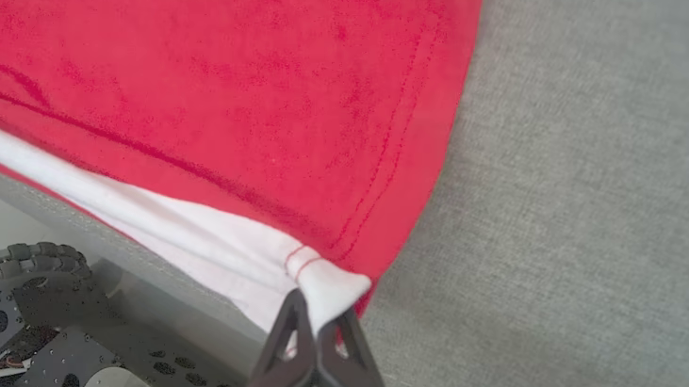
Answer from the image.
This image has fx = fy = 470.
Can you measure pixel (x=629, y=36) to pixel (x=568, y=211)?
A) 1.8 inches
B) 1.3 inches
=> A
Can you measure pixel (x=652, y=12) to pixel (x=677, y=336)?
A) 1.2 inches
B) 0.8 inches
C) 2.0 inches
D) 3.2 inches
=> D
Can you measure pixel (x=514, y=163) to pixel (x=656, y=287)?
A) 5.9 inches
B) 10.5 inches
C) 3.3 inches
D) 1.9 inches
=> D
